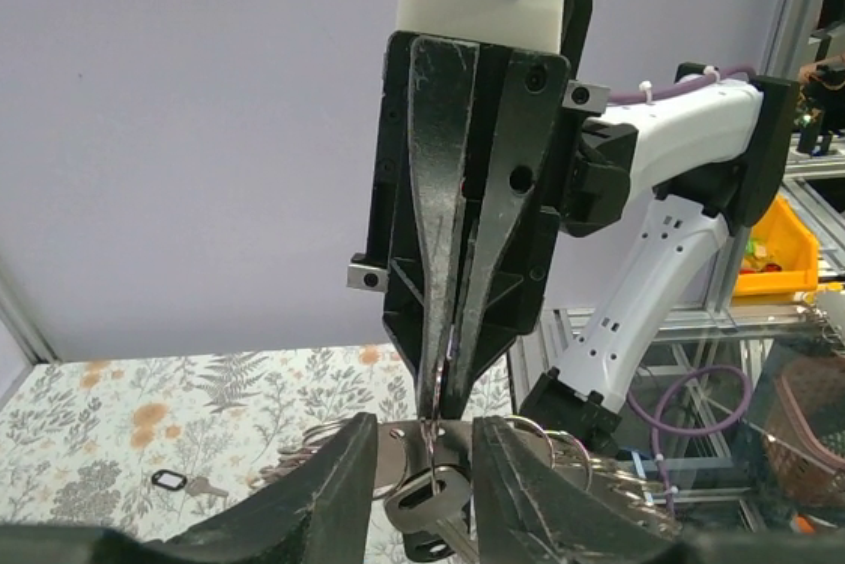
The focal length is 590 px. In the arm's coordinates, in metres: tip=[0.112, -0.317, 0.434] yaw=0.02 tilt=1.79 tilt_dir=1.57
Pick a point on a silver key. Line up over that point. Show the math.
Silver key: pixel (436, 515)
Going straight down, the gripper lands at: (424, 461)
Offset right in the picture ~ 0.002 m
Offset up in the picture ~ -0.009 m
Picture right, in the arm's axes = (cos(yaw), sin(yaw)) = (cos(0.02), sin(0.02)) = (1.000, 0.020)
Picture up, in the arm's axes = (-sin(yaw), cos(yaw)) = (-0.020, 1.000)
Move = offset right * picture right + offset up * picture up = 0.002 * (1.000, 0.020) + (-0.009) * (-0.020, 1.000) = (0.002, -0.009) m
Target = tip + move = (0.112, -0.317) + (0.002, -0.009) = (0.114, -0.326) m
Length of the move = sqrt(0.002**2 + (-0.009)**2) = 0.009 m
Lined up already (within 0.02 m)? 0.009 < 0.02, so yes
